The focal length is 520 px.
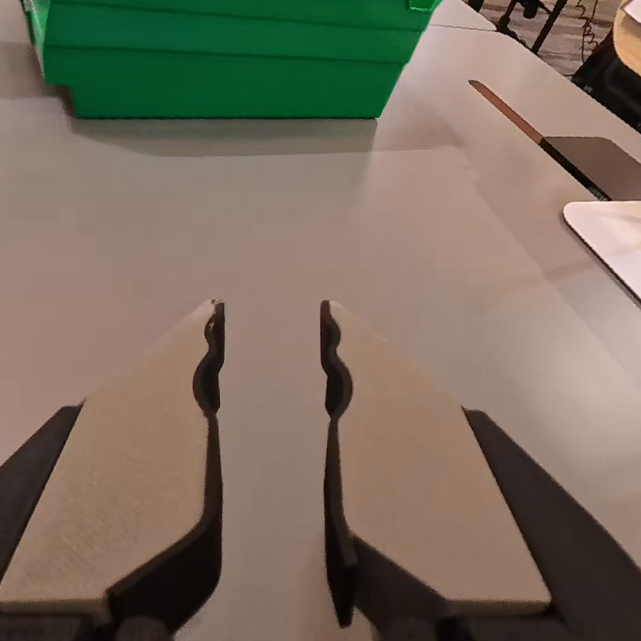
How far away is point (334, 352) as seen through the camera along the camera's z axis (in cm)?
11.1

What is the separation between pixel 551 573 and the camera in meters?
0.067

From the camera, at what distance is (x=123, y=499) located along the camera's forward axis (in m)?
0.072

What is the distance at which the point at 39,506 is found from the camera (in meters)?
0.069

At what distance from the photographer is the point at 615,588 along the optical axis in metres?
0.066

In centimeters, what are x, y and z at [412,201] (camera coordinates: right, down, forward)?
(6.7, -8.8, 41.2)

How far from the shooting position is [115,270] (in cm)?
28.0

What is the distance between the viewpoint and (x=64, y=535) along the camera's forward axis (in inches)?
2.58

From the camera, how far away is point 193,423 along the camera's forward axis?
88 mm

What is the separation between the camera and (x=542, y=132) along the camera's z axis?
0.574m

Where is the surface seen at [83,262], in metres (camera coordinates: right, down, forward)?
(-0.134, -0.031, 0.278)
